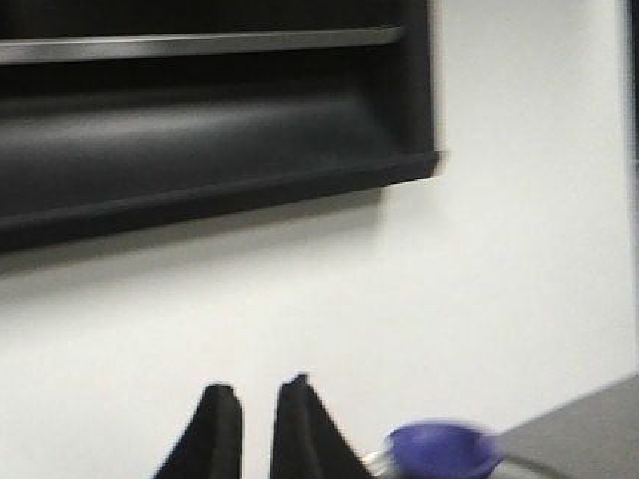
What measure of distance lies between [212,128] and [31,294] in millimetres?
173

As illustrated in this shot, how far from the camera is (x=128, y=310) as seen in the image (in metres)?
0.54

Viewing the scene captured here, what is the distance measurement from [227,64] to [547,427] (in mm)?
540

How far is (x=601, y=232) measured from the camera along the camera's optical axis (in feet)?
3.02

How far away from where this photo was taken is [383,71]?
2.013ft

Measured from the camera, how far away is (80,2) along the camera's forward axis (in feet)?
1.62

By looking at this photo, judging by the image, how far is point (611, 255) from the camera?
94.3 cm

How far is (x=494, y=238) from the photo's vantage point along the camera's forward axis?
0.80 meters

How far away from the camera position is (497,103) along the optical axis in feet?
2.52

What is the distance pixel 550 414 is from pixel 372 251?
1.083 feet

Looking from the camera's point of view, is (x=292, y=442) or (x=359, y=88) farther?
(x=359, y=88)

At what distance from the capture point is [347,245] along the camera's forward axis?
666 mm

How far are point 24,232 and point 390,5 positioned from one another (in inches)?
13.10

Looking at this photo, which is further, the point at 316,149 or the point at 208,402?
the point at 316,149

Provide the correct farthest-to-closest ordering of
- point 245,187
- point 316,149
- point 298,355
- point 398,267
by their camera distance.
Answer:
point 398,267
point 298,355
point 316,149
point 245,187

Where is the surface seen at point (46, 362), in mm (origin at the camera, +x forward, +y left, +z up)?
(504, 192, -87)

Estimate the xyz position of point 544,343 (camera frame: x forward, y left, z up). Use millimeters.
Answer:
(868, -256, -119)

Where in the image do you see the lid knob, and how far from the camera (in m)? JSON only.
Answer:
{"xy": [444, 456], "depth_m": 0.403}
